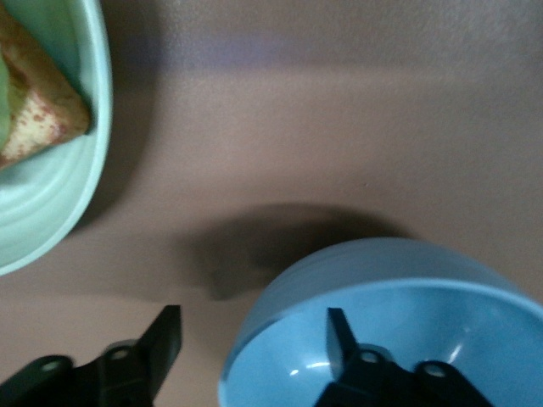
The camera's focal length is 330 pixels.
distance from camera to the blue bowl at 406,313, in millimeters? 169 millimeters
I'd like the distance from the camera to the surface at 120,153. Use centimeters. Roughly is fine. 14 centimeters
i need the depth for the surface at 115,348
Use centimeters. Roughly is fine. 11 centimeters
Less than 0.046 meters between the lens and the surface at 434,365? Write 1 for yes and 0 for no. 0
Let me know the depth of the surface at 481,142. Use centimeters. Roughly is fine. 13 centimeters
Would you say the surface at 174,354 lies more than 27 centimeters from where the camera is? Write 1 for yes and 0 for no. 0
